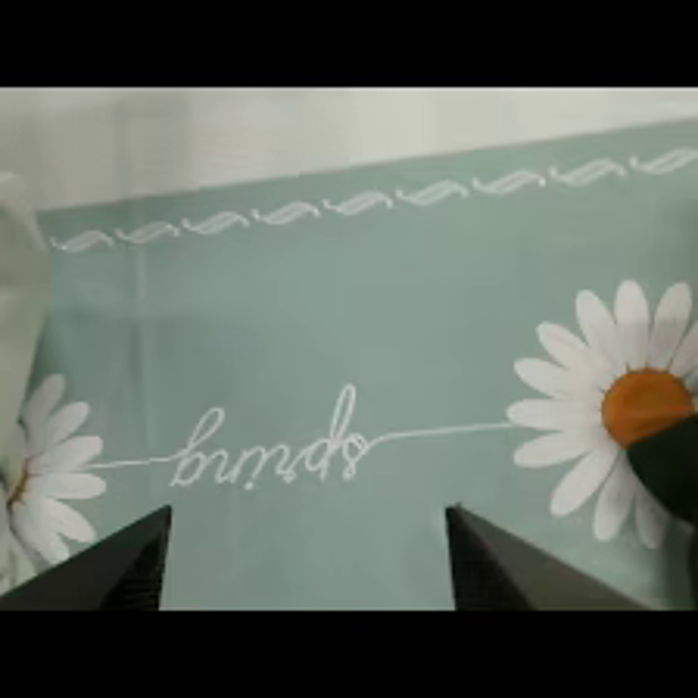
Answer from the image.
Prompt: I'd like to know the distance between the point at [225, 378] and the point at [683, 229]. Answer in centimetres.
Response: 22.3

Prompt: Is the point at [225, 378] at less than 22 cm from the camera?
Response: no

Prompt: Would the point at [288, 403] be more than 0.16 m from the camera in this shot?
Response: yes

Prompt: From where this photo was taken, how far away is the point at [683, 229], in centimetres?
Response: 32.4

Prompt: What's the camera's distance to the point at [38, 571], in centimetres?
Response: 36.9

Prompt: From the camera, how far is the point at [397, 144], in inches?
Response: 13.8

